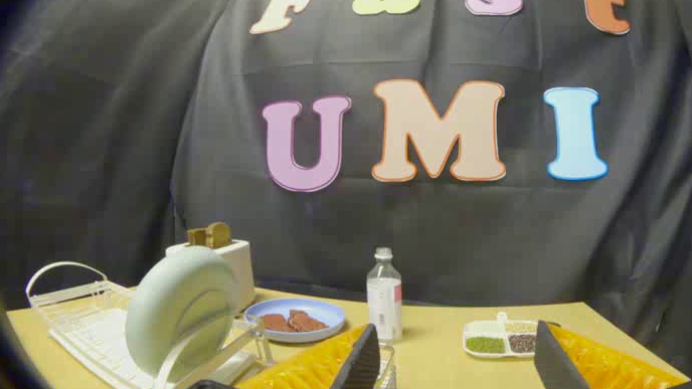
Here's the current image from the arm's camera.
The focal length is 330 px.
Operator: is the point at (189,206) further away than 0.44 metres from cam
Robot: Yes
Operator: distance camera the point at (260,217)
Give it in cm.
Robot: 100.0 centimetres
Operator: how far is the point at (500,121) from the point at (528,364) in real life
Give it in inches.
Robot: 26.4 inches
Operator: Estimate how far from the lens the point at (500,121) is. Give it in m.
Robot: 0.769 metres
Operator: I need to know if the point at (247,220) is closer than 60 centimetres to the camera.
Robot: No
